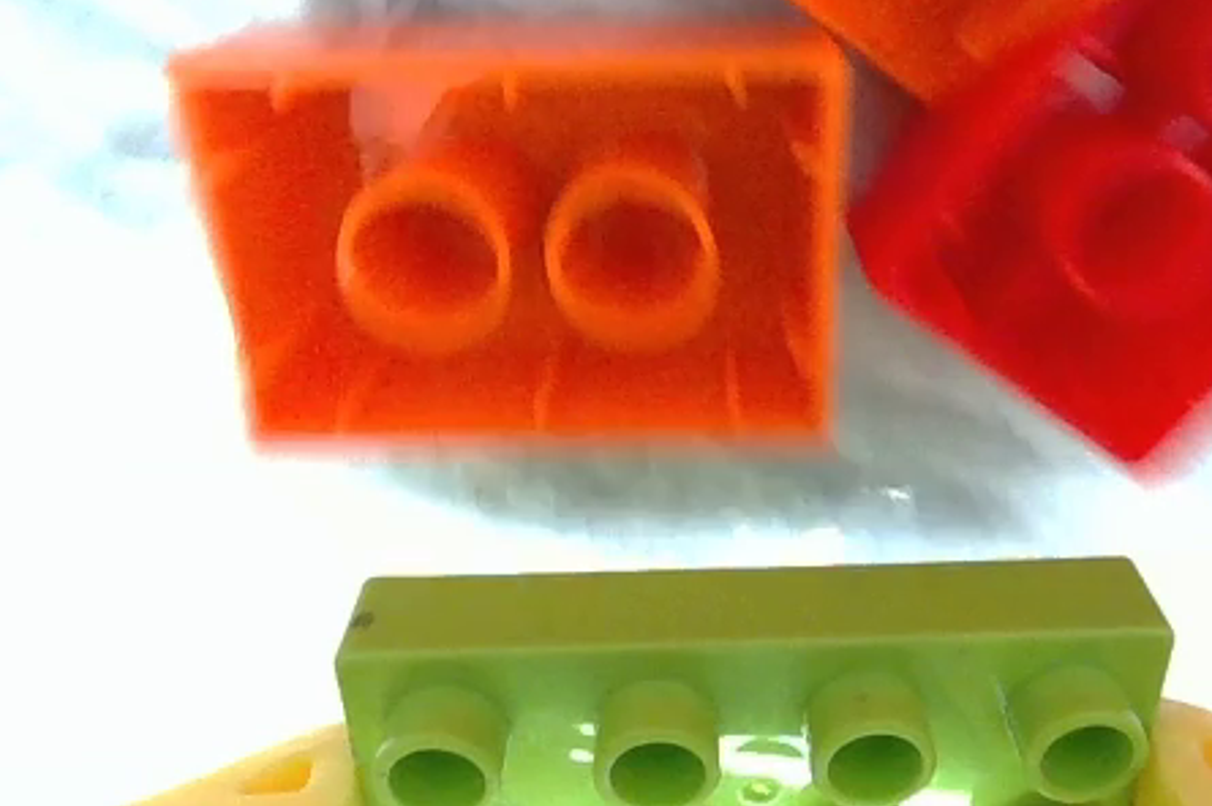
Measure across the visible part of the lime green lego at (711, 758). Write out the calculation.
Physical size ~ 5.9 cm
Endpoints: (360, 768), (1144, 747)
Size in pixels = sqrt((1144 - 360)**2 + (768 - 747)**2) = 784 px
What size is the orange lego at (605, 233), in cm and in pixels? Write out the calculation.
Physical size ~ 4.7 cm
Endpoints: (215, 236), (838, 232)
Size in pixels = sqrt((838 - 215)**2 + (236 - 232)**2) = 623 px
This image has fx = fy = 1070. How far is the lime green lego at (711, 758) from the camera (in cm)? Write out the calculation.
Depth = focal length * physical size / size in pixels = 1070 * 5.9 / 784 = 8.1 cm
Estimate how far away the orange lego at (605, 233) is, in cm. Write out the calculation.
Depth = focal length * physical size / size in pixels = 1070 * 4.7 / 623 = 8.1 cm
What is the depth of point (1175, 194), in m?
0.082
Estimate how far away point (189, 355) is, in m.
0.108
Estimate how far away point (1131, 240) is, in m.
0.084
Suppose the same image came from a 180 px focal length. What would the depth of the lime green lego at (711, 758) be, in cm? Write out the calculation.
Depth = focal length * physical size / size in pixels = 180 * 5.9 / 784 = 1.4 cm
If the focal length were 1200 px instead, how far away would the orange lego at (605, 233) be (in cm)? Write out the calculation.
Depth = focal length * physical size / size in pixels = 1200 * 4.7 / 623 = 9.1 cm
